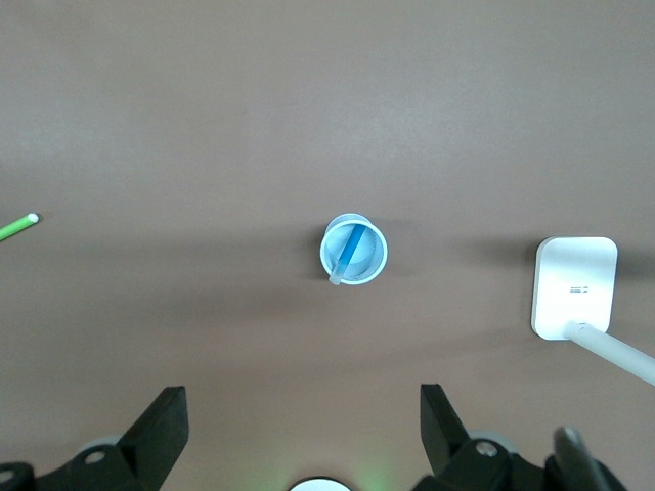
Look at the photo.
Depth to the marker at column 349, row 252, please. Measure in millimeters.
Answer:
581 mm
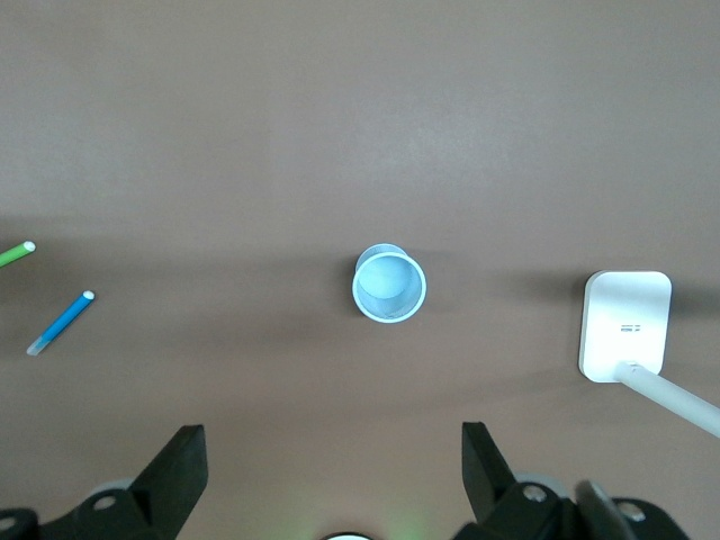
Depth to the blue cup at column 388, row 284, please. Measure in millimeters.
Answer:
625 mm
